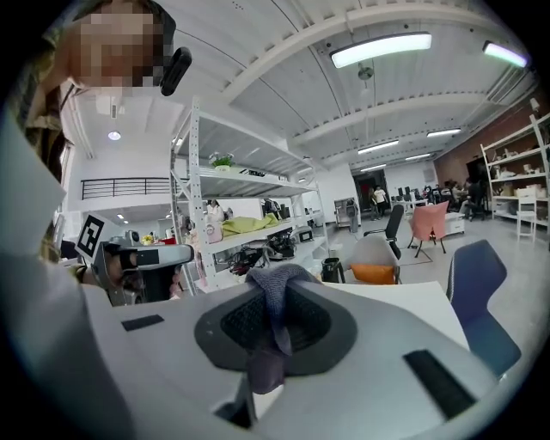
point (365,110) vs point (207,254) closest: Point (207,254).
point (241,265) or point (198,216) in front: Point (198,216).
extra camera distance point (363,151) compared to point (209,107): 1.81 metres.
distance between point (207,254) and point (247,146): 1.09 metres.
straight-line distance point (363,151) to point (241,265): 4.12 metres.
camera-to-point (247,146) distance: 1.21 metres.
